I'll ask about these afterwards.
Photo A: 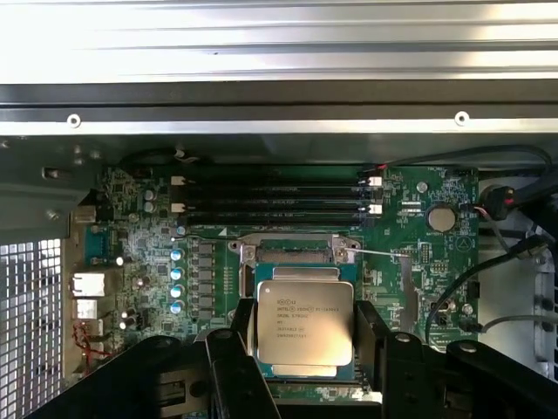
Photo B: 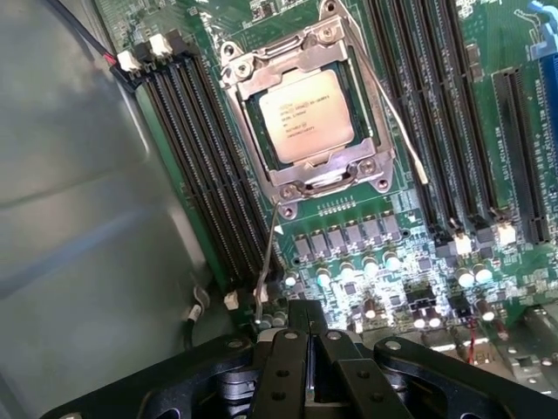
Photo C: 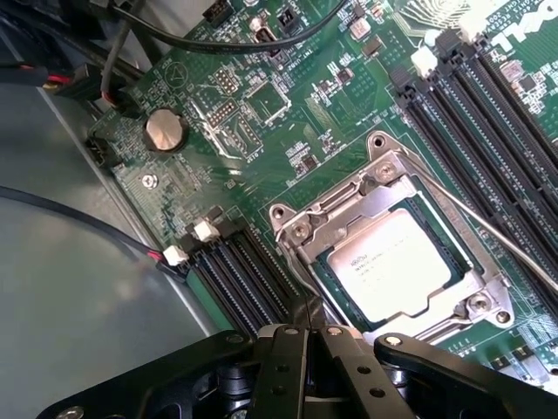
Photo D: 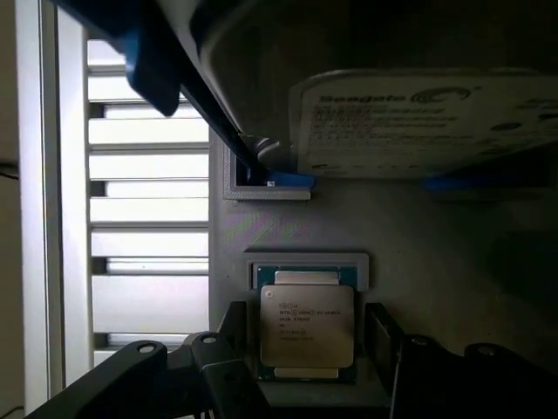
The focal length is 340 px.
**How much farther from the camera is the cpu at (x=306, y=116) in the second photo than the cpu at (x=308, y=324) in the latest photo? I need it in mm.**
27 mm.

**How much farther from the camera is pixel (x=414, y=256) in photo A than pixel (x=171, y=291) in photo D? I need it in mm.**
91 mm.

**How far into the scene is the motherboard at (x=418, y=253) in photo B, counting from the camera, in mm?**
198 mm.

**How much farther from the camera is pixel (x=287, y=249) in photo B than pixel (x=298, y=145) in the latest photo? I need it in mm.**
125 mm.

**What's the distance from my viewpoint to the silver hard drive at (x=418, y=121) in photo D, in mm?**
64 mm.

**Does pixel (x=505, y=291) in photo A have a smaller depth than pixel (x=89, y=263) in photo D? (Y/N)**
N.

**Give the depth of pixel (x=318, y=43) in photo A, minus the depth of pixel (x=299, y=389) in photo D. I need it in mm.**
131 mm.

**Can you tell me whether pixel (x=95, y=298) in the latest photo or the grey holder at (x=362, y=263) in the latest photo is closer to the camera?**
The grey holder at (x=362, y=263) in the latest photo.

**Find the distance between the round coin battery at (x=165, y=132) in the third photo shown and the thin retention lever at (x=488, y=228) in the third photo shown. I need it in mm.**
152 mm.

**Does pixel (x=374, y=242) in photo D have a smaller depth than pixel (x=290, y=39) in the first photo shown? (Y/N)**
Y.

